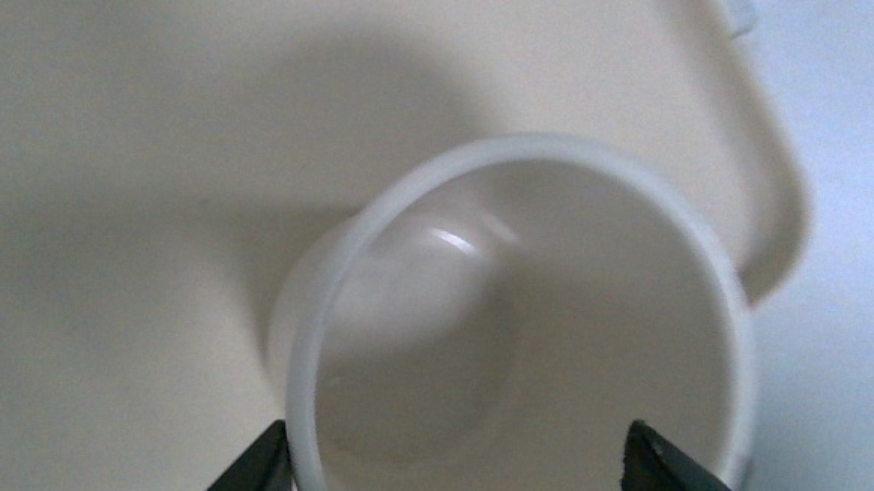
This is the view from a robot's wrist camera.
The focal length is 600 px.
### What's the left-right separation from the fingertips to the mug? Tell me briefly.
For the mug: 2.9 cm to the right.

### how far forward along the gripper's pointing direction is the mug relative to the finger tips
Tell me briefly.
6.8 cm or so.

